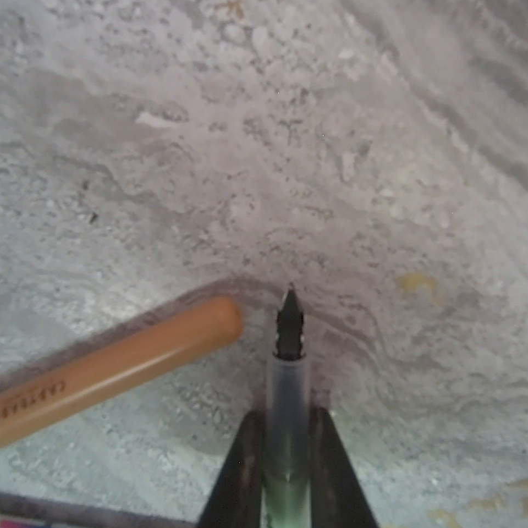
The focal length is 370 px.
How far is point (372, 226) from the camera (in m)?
0.083
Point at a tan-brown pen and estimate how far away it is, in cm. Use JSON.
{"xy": [169, 345], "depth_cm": 8.3}
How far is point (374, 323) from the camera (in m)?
0.089
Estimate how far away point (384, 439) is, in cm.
9.8
